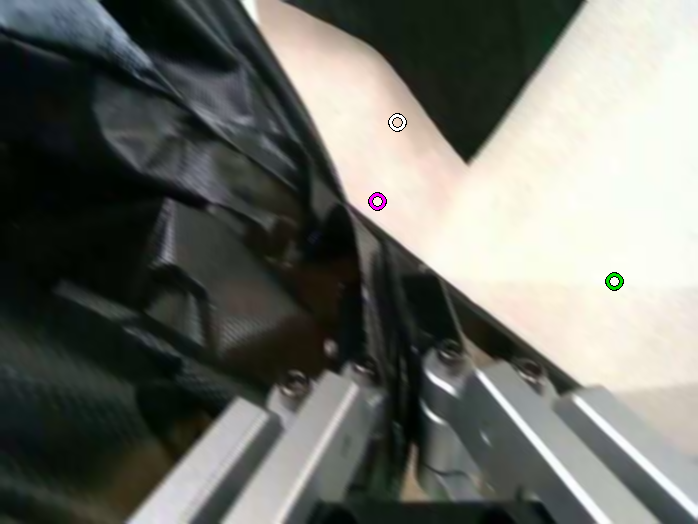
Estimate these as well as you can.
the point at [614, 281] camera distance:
14 in
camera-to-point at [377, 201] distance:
17 in
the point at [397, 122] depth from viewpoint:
15 in
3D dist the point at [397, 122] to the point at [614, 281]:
10 in
